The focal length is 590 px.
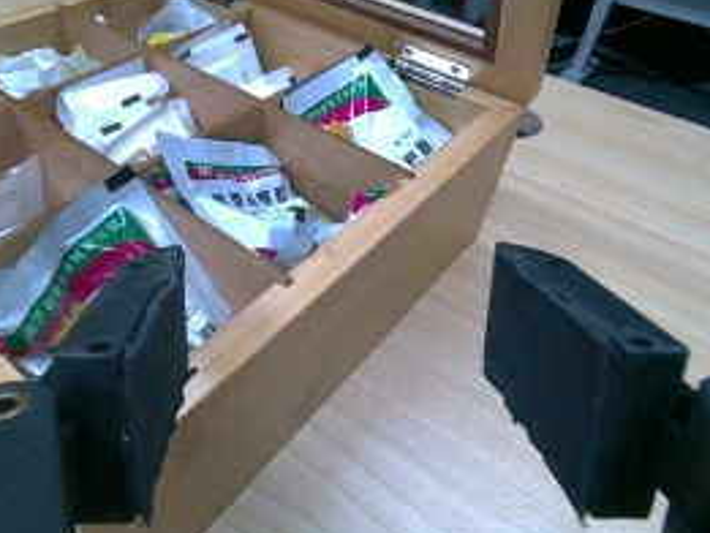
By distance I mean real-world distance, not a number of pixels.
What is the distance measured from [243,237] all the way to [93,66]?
0.524 ft

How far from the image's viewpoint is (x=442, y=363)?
0.251 meters

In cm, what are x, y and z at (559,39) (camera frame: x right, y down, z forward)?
(67.1, -75.8, 202.2)

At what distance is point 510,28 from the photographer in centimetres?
24.5

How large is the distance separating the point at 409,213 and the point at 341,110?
84mm

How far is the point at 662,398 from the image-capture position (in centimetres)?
7.4

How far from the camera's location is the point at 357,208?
20.1 centimetres

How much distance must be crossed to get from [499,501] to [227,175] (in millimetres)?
149

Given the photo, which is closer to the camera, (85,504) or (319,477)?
(85,504)

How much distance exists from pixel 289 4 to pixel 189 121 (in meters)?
0.093

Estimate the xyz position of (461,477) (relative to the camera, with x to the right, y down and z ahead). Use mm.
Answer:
(37, 75, 218)

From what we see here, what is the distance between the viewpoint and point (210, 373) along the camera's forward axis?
14.4 cm

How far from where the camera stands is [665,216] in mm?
346

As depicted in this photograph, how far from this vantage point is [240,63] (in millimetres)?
293

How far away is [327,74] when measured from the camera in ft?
0.846

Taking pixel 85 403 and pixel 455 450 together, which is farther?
pixel 455 450

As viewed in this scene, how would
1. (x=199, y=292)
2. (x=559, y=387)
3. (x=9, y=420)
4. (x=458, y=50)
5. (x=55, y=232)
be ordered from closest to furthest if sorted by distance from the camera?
1. (x=9, y=420)
2. (x=559, y=387)
3. (x=55, y=232)
4. (x=199, y=292)
5. (x=458, y=50)

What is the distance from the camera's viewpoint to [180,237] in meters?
0.187

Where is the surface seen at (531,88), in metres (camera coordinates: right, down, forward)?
(0.075, -0.077, 0.260)

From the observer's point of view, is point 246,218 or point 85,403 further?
point 246,218

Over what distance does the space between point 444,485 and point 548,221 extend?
169mm

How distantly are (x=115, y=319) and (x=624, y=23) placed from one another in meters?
2.219

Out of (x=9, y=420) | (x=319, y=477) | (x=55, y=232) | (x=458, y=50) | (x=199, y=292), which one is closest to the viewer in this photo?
(x=9, y=420)
